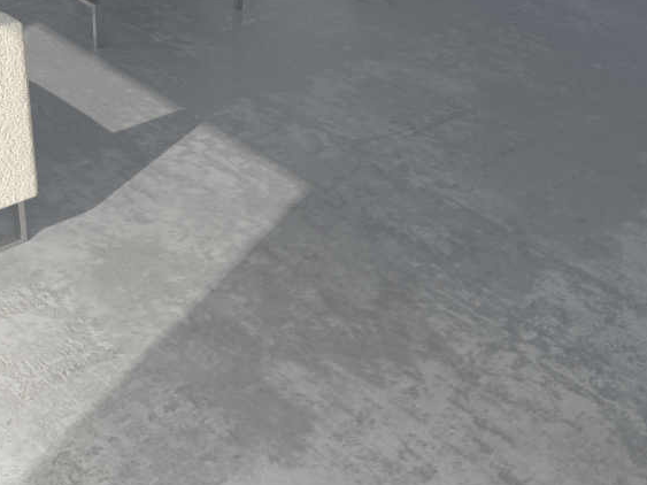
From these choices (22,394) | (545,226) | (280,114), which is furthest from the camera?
(280,114)

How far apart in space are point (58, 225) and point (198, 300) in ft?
1.53

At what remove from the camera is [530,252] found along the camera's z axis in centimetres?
271

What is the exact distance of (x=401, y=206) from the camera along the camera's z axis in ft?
9.33

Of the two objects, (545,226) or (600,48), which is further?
(600,48)

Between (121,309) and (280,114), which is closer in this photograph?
(121,309)

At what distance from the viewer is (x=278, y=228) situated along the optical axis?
270 cm

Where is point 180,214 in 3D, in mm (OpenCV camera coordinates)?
(-377, -74, 2711)

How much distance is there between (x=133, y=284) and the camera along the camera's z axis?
96.2 inches

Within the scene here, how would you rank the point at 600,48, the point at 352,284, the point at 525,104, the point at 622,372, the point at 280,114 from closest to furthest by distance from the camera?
the point at 622,372 → the point at 352,284 → the point at 280,114 → the point at 525,104 → the point at 600,48

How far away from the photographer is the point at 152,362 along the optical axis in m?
2.22

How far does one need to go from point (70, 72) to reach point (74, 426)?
162cm

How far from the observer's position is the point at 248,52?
3.59m

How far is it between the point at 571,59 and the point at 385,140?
41.3 inches

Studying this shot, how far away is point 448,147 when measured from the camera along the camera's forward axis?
3.15 m

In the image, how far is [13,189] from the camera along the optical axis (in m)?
2.38

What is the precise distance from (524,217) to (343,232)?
533 millimetres

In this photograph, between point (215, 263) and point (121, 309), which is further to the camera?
point (215, 263)

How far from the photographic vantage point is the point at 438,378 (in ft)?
7.41

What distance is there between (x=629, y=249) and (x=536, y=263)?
0.96ft

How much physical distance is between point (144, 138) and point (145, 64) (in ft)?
1.64

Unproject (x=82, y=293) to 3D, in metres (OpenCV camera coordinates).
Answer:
(-0.57, 0.12, 2.40)

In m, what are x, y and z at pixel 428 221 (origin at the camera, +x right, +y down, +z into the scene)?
(0.29, -0.06, 2.79)
